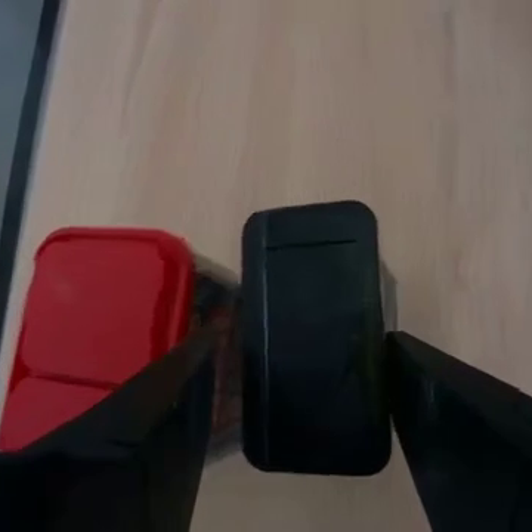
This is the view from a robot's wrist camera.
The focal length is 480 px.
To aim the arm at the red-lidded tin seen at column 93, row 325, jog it 4.9cm left and 0.5cm up.
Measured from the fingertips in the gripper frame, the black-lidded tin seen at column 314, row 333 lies 0.1cm right, 0.9cm up and 0.7cm back.
